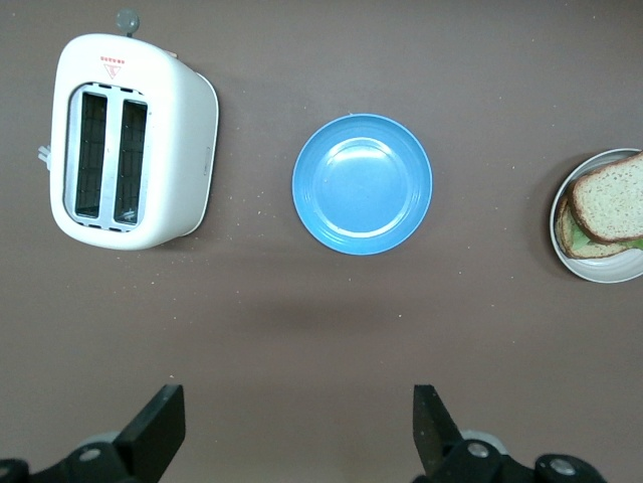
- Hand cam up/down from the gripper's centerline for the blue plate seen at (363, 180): Up.
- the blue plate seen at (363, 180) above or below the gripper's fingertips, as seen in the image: Above.
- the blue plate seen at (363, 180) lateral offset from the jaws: 6 cm right.
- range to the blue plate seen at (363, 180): 57 cm.
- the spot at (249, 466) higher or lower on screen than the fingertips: Lower.
